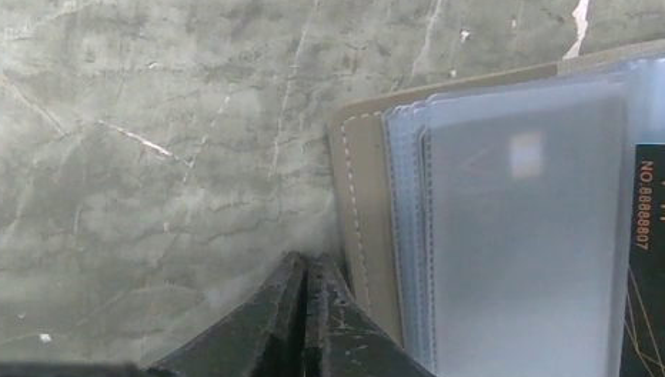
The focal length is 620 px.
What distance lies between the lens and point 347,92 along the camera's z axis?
0.14 m

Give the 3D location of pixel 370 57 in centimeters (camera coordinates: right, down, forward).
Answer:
(0.9, -3.1, 14.5)

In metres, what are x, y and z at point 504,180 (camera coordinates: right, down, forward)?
(0.043, -0.002, 0.154)

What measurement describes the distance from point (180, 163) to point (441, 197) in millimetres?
63

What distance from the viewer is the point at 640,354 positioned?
6.61 inches

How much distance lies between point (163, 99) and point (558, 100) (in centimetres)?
9.5

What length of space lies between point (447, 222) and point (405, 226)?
11mm

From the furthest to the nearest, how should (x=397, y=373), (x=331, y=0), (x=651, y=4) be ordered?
(x=651, y=4) > (x=331, y=0) > (x=397, y=373)

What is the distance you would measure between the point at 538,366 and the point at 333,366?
10.7 cm

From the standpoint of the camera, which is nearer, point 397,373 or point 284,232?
point 397,373

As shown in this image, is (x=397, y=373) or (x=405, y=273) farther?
(x=405, y=273)

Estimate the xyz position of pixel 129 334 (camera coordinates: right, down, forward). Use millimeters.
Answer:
(-48, 35, 146)

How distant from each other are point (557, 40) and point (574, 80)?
0.01m

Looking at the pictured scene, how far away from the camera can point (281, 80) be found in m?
0.14

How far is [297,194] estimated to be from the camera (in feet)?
0.49

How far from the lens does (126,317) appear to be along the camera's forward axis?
14.5 cm

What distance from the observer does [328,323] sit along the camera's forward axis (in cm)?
9.8

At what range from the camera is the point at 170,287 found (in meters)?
0.15

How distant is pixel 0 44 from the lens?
0.411 feet

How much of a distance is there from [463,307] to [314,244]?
0.04 metres

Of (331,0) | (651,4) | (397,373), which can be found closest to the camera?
(397,373)

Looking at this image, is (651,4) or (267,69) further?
(651,4)

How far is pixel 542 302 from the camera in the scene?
0.16 m
